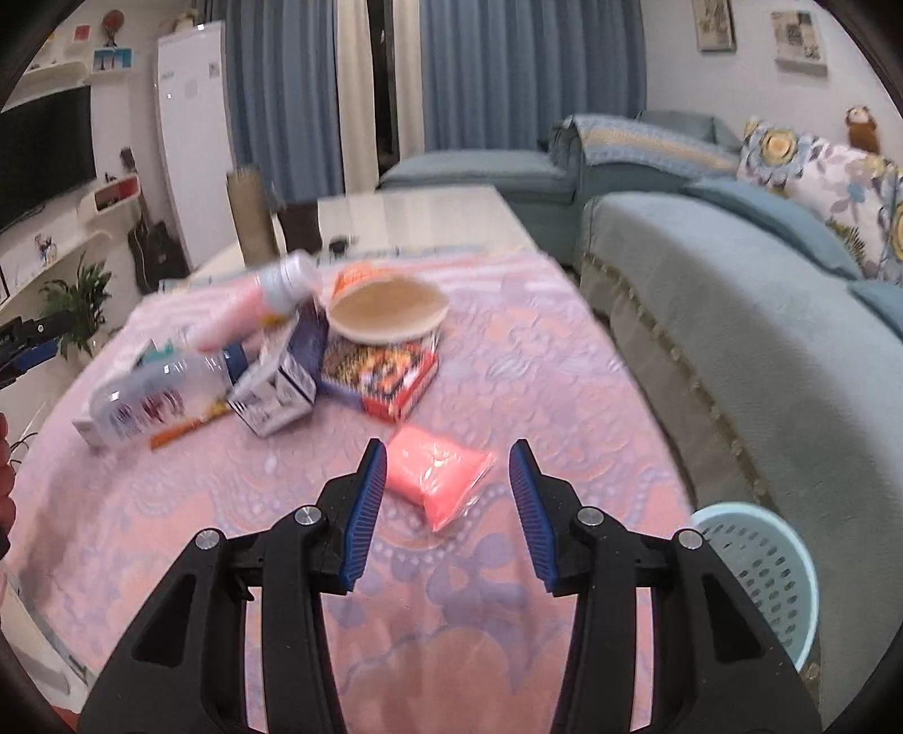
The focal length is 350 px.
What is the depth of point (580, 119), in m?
0.866
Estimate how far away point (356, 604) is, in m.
0.137
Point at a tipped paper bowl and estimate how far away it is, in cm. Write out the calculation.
Location: (386, 311)
Endpoints: (381, 279), (396, 342)
Span in pixels = √((396 − 381)² + (342 − 279)²) = 65 px
Actual span ≈ 5.1 cm
Depth = focal length × actual span / span in pixels = 350 × 5.1 / 65 = 27.5 cm
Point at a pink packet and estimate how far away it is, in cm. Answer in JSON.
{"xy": [437, 474], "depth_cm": 17.7}
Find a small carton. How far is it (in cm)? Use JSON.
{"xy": [276, 390], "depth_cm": 20.4}
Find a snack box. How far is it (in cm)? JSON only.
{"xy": [384, 371], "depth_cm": 25.0}
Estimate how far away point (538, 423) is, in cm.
22.3
